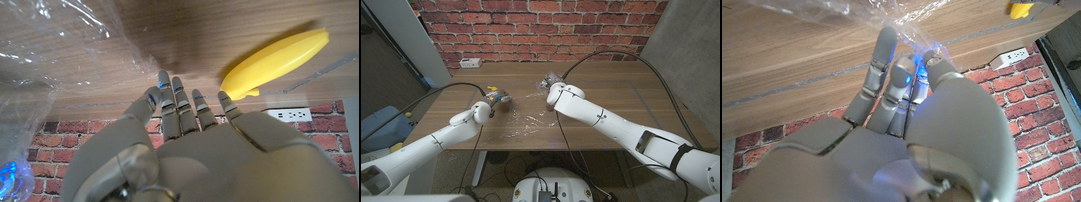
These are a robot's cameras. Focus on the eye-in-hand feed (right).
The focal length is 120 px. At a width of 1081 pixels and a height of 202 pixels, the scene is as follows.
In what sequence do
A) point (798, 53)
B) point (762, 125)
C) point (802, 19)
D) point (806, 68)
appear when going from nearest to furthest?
1. point (802, 19)
2. point (798, 53)
3. point (806, 68)
4. point (762, 125)

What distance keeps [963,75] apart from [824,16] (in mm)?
630

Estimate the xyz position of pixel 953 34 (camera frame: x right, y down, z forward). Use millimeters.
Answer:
(135, -179, 340)

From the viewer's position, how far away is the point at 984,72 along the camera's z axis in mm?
657

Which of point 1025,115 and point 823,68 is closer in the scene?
point 823,68

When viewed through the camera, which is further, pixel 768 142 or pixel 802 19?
pixel 768 142

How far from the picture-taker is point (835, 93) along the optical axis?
0.448 metres

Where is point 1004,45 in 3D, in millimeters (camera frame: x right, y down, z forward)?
(410, -225, 508)

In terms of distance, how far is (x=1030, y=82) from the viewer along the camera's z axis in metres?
0.656

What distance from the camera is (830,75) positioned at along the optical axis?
13.22 inches

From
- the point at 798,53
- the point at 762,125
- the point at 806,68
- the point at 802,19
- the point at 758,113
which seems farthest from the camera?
the point at 762,125

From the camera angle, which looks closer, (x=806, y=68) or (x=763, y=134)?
(x=806, y=68)

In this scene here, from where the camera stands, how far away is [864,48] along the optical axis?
285 millimetres

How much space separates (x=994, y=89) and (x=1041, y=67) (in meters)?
0.299

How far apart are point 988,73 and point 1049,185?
55.5cm

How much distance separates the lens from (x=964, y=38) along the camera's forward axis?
0.373 metres

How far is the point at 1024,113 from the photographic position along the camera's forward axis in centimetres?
62.5

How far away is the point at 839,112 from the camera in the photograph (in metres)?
0.582

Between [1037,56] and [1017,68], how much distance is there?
0.136 metres

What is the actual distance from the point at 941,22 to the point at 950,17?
0.84 inches

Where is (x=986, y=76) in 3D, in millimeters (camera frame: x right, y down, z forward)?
(434, -143, 654)

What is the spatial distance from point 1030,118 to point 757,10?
960mm

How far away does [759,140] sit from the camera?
21.63 inches
